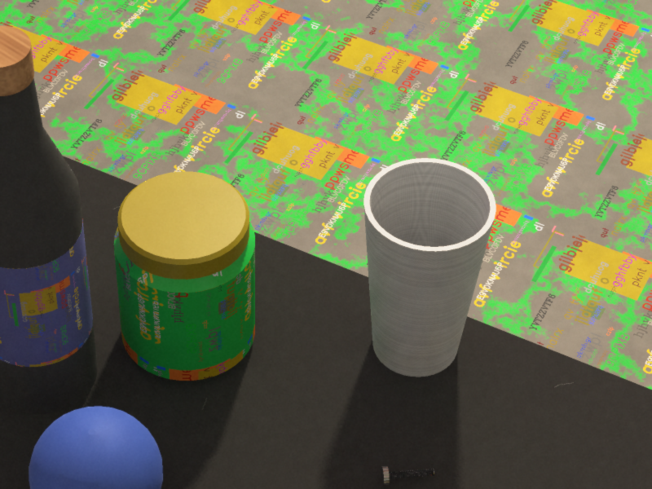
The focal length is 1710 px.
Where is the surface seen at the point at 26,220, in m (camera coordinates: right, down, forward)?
(-0.144, -0.012, 0.821)

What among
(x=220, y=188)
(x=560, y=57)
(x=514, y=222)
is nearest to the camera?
(x=220, y=188)

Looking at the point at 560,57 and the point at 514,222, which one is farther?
the point at 560,57

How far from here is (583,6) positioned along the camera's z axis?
96.09 inches

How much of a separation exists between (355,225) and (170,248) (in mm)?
1250

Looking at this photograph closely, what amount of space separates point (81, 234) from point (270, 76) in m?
1.47

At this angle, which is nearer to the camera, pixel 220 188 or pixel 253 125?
pixel 220 188

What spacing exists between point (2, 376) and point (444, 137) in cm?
138.8

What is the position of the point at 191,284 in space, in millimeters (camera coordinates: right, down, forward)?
(-69, 20, 883)

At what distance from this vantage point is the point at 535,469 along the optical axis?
2.977 feet

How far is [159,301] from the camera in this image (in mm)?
890

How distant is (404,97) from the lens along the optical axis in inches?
90.21

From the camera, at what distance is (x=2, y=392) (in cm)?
91.8

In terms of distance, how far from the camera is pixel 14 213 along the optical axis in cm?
81.8

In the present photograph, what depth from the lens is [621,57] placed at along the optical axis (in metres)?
2.36

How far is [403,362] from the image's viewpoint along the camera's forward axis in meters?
0.94

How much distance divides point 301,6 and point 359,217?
42.7cm
